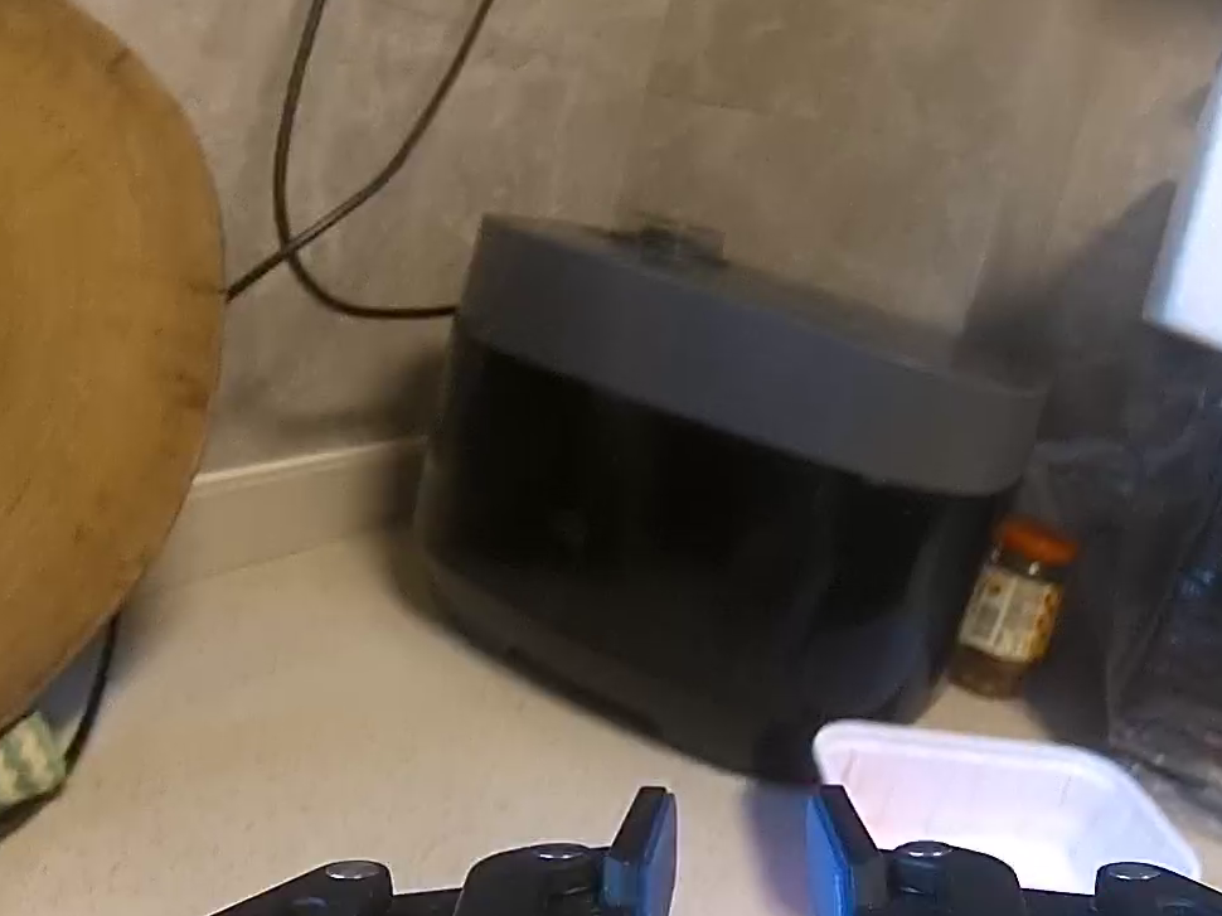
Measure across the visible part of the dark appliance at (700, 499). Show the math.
Physical span ~ 29.7 cm
Edge pixels: (440, 398), (965, 603)
Apparent span = sqrt((965 - 440)**2 + (603 - 398)**2) = 564 px
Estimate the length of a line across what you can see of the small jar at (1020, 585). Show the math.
Physical span ~ 12.0 cm
Edge pixels: (984, 694), (1040, 526)
Apparent span = sqrt((1040 - 984)**2 + (694 - 526)**2) = 177 px
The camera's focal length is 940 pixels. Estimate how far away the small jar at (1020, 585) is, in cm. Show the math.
Depth = focal length * physical span / apparent span = 940 * 12.0 / 177 = 63.7 cm
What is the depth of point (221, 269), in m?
0.327
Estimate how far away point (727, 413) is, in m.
0.411
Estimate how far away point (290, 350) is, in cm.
51.5
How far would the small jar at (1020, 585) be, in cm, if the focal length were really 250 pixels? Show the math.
Depth = focal length * physical span / apparent span = 250 * 12.0 / 177 = 16.9 cm
